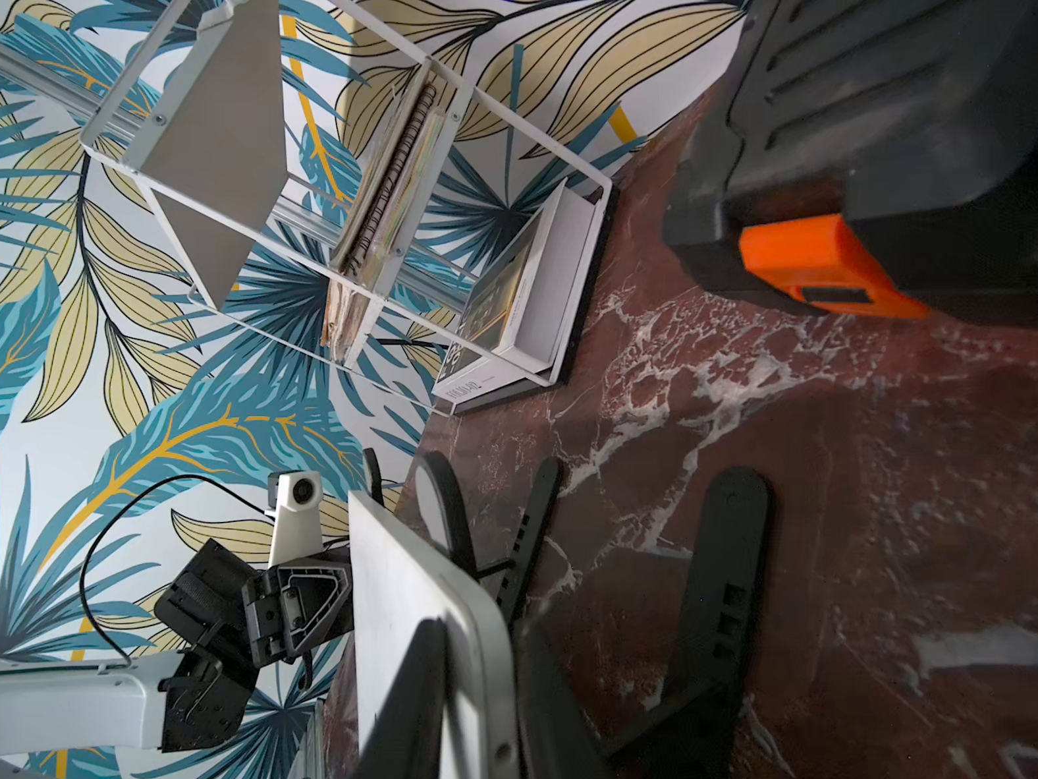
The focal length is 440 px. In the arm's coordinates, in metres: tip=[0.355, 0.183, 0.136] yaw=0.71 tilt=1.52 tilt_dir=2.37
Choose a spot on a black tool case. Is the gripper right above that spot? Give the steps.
Black tool case: pixel (930, 119)
Where the gripper would land: (480, 641)
Gap right in the image ≈ 0.127 m
Gap up in the image ≈ 0.062 m
Image right, in the arm's axes = (cos(yaw), sin(yaw)) = (cos(0.71), sin(0.71)) = (0.758, 0.652)
Image up, in the arm's axes = (-sin(yaw), cos(yaw)) = (-0.652, 0.758)
Move = gap right · image right + gap up · image up = 0.127 · (0.758, 0.652) + 0.062 · (-0.652, 0.758) = (0.056, 0.130) m
Goal = tip + move = (0.355, 0.183) + (0.056, 0.130) = (0.411, 0.313) m
Distance to move = √(0.056² + 0.130²) = 0.142 m
Lined up (within 0.02 m)? 0.142 ≥ 0.02, so no
